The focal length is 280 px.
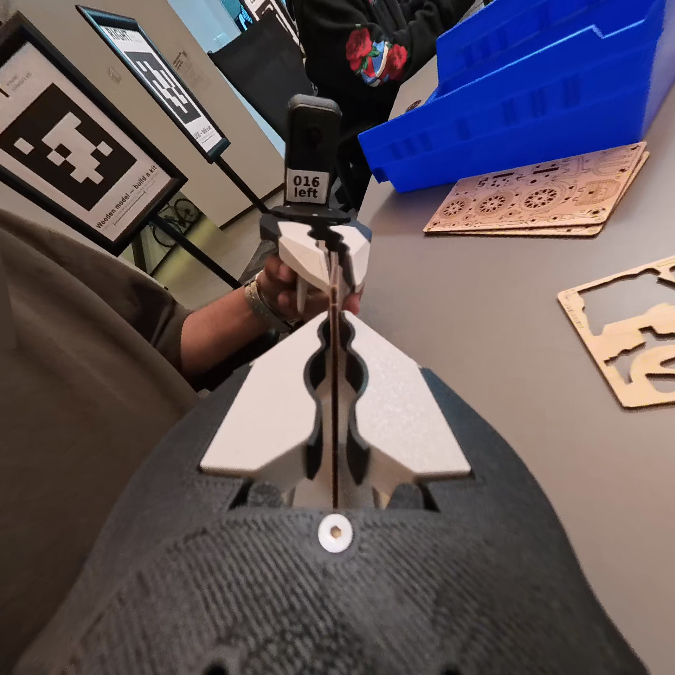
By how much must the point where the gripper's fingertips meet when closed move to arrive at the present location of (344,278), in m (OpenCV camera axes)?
(0.004, -0.021, 0.020)

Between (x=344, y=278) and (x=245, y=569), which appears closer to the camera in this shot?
(x=245, y=569)

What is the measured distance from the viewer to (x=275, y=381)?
8.8cm

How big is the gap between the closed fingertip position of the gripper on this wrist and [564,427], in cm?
14.9

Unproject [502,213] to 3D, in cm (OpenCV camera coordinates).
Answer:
(16.4, -12.3, 28.1)

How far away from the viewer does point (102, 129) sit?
22.22 inches

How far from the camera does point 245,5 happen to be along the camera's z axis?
1116 millimetres

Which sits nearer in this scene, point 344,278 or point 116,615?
point 116,615

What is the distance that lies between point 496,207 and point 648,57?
123 mm

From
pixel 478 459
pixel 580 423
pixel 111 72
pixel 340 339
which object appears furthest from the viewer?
pixel 111 72

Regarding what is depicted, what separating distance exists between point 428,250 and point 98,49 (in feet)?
15.12

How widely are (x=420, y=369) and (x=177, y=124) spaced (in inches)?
33.57

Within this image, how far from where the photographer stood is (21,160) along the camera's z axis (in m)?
0.52

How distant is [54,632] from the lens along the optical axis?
0.04m

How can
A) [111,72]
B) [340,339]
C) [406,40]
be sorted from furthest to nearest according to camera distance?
[111,72]
[406,40]
[340,339]

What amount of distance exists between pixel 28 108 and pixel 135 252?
202.19 inches

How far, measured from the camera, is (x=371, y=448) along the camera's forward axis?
69mm

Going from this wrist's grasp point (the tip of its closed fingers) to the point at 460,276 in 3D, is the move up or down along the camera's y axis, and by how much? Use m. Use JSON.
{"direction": "up", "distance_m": 0.045}

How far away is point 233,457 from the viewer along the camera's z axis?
66 millimetres

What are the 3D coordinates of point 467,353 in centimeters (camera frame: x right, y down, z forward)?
(10.4, 1.3, 22.6)

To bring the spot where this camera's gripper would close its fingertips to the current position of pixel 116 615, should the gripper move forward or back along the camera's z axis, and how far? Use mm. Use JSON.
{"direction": "back", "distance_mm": 112}

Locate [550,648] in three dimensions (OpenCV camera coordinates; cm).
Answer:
(2.9, 4.2, 3.8)

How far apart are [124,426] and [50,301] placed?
0.13 meters

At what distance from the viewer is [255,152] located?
3741 mm

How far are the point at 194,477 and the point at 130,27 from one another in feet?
3.52

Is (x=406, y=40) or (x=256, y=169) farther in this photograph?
(x=256, y=169)

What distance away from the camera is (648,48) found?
7.41 inches
